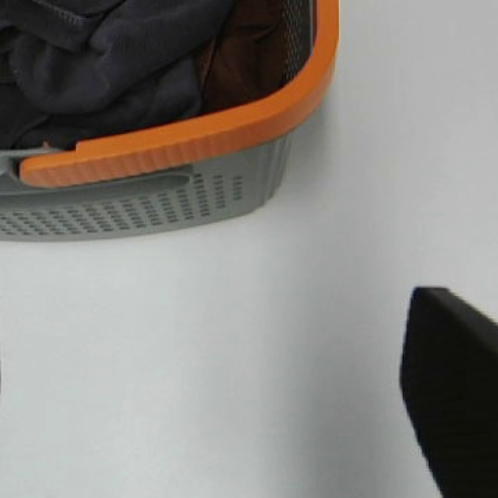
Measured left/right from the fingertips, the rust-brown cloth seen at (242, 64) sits 0.032 m right.
